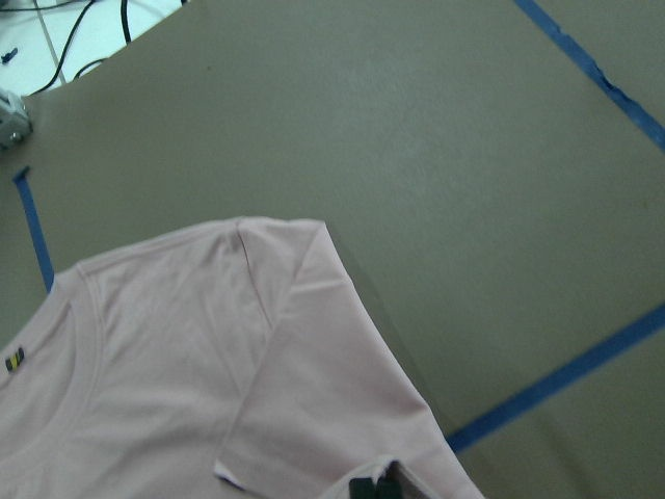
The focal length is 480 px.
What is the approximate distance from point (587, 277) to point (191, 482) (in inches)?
10.33

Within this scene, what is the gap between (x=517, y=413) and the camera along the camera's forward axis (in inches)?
10.12

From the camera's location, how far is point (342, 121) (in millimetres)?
344

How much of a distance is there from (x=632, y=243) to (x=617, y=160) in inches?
2.05

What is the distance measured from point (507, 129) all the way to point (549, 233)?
0.074 metres

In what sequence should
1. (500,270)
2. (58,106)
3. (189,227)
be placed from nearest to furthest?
(500,270) < (189,227) < (58,106)

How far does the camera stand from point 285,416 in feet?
0.946

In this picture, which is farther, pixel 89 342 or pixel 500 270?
pixel 89 342

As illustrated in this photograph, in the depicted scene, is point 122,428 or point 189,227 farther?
point 189,227

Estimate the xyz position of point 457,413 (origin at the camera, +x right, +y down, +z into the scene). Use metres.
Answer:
(0.068, 0.091, 0.264)

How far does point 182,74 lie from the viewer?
0.397m

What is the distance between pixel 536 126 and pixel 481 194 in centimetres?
5.7

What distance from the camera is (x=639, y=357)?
0.251 m

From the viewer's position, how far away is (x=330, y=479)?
0.270 metres

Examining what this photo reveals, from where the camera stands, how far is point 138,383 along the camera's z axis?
32.1 cm

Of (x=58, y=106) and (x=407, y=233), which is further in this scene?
(x=58, y=106)

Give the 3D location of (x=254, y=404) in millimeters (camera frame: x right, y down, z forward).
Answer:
(-49, 97, 296)

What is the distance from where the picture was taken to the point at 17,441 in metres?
0.331

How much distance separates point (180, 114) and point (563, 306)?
0.310m

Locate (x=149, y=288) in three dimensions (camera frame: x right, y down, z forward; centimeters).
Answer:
(-13.1, 2.9, 34.1)

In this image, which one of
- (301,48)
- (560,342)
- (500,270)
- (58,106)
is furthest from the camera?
(58,106)

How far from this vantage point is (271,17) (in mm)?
392

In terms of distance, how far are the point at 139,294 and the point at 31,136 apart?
19.6 cm
